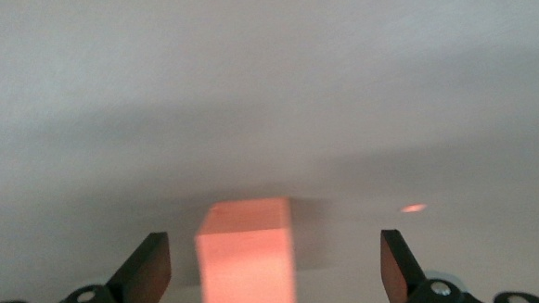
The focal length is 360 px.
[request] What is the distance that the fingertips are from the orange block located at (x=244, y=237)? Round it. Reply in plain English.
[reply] 0.09m from the fingertips.
